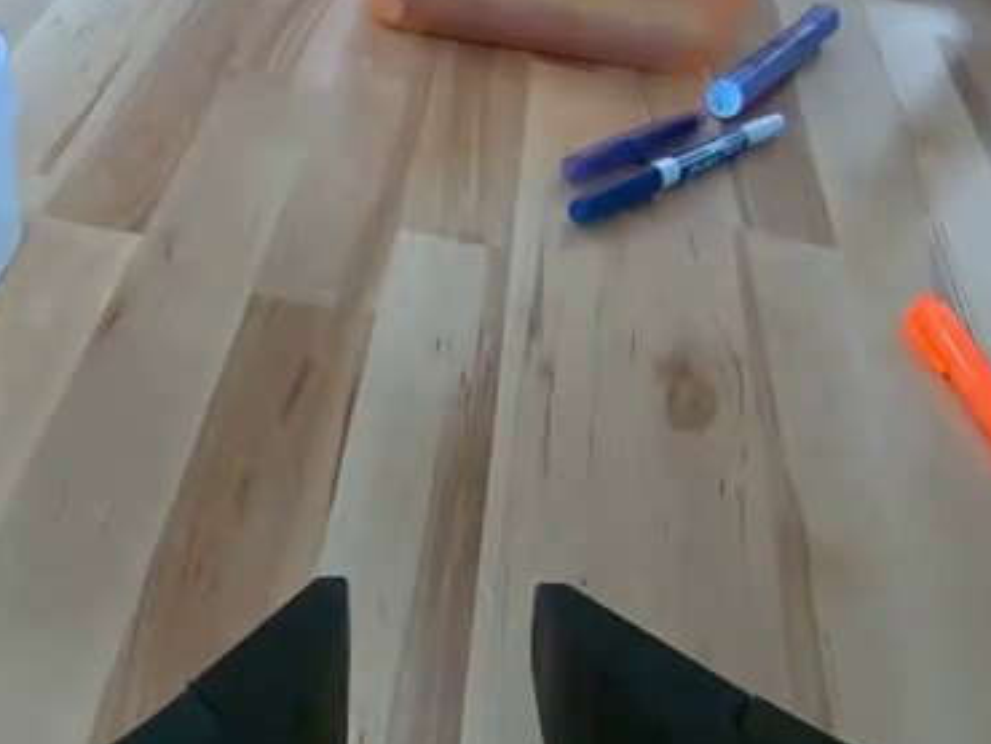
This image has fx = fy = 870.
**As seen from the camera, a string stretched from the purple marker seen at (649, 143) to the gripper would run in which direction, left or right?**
left

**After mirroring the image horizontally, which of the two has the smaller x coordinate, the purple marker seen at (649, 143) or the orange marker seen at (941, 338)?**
the orange marker

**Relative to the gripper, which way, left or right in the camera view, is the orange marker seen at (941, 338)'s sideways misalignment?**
right

